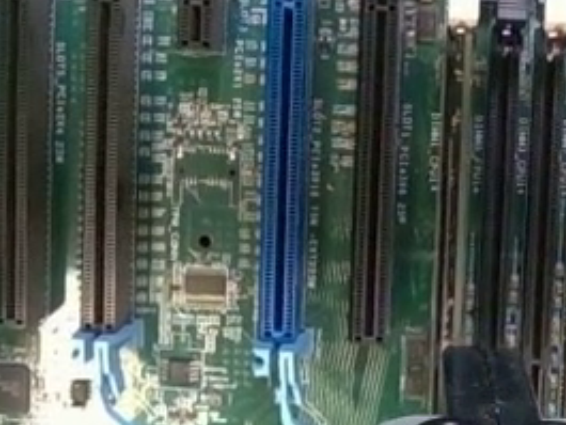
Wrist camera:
Question: At what distance from the camera does pixel x=186, y=103 appear?
Answer: 19.8 centimetres.

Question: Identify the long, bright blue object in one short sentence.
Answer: It is a PCIe expansion slot on a motherboard.

Question: depth of pixel x=39, y=347
Answer: 21.1 centimetres.

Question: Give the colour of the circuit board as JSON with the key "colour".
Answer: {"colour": "green"}

Question: Distance of the blue socket seen at x=289, y=139 from the lens?
Answer: 18.6 centimetres.

Question: If you stretched a string from the blue socket seen at x=289, y=139 straight to pixel x=549, y=336, how long would it be?
Answer: 7.5 centimetres.

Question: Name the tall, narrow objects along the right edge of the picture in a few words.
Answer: Memory (DIMM) slots

